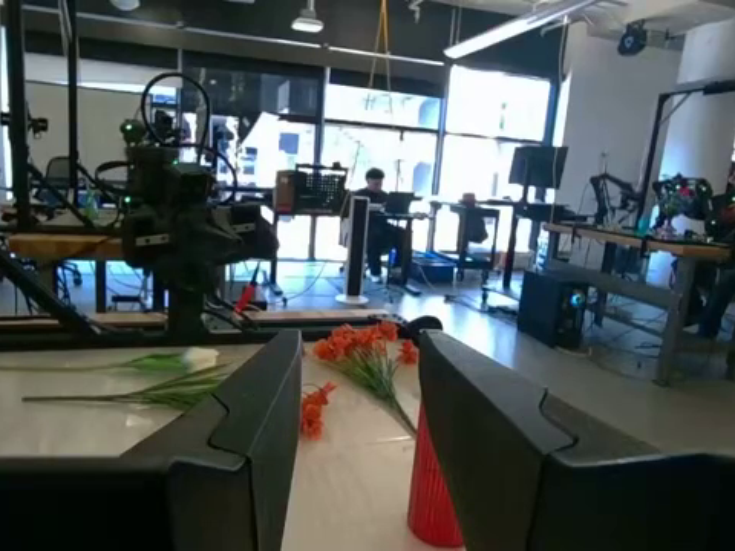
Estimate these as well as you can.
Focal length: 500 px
1. Check whether the distance from the camera to the surface at (385, 46) exceeds 300 centimeters. Reply YES or NO.
YES.
2. Check whether the distance from the camera to the surface at (636, 432) exceeds 100 centimeters. Reply YES or NO.
YES.
3. Check whether the distance from the camera to the surface at (54, 250) exceeds 90 centimeters. Reply YES or NO.
YES.
4. Check whether the distance from the camera to the surface at (498, 159) exceeds 320 centimeters. Reply YES or NO.
YES.
5. Check whether the distance from the camera to the surface at (544, 222) exceeds 600 centimeters. Reply YES or NO.
NO.
